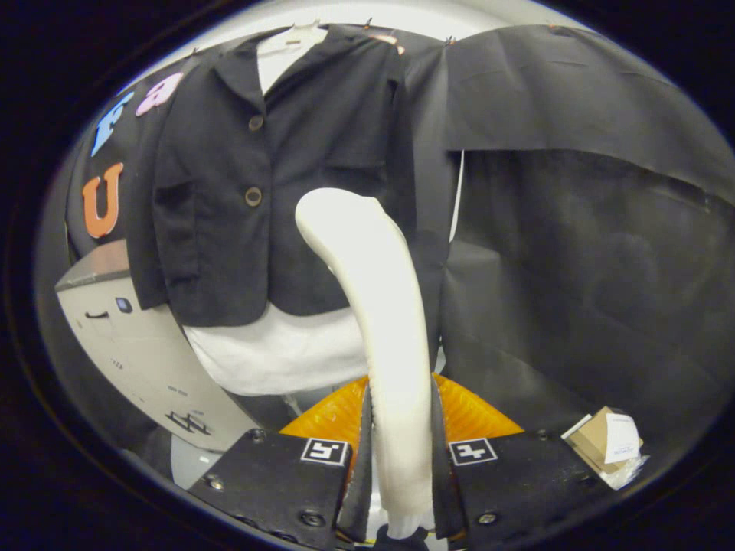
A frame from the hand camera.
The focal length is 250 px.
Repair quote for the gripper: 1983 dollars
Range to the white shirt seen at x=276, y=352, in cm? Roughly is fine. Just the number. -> 39
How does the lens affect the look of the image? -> Wide fisheye view with dark corners
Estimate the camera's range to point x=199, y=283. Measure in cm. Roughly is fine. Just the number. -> 31
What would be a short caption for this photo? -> Gripper camera facing a hanging jacket
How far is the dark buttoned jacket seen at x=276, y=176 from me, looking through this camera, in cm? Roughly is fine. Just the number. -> 30
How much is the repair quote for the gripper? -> The repair quote is 1983 dollars.
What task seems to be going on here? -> Holding a long, curved white object
